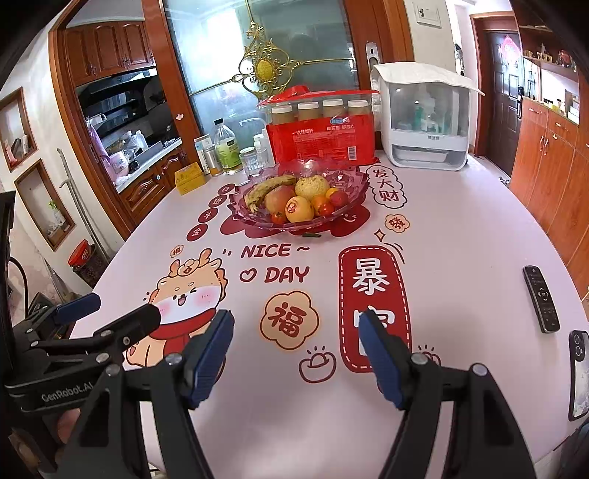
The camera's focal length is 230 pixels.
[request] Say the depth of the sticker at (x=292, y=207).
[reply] approximately 0.405 m
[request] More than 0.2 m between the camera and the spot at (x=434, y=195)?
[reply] yes
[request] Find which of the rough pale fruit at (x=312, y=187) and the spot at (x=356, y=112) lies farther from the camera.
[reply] the spot at (x=356, y=112)
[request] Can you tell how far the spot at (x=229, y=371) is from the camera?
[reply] approximately 0.247 m
